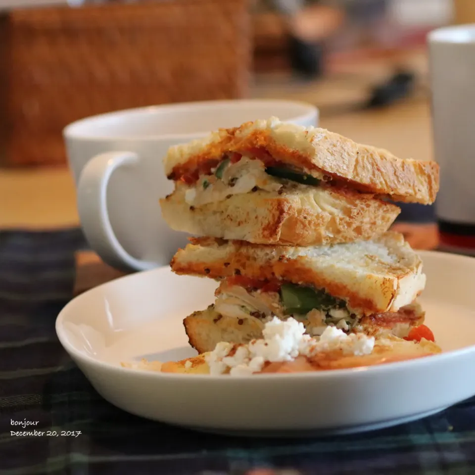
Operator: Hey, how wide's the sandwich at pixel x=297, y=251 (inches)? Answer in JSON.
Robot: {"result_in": 4}
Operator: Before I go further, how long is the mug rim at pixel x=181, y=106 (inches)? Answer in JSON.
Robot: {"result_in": 5}
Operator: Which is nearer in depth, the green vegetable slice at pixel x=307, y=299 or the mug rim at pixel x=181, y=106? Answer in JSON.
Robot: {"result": "green vegetable slice"}
